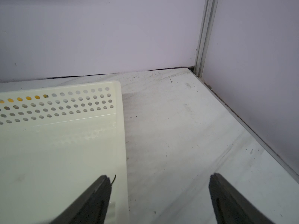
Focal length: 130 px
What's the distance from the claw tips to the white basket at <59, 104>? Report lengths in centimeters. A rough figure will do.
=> 28 cm
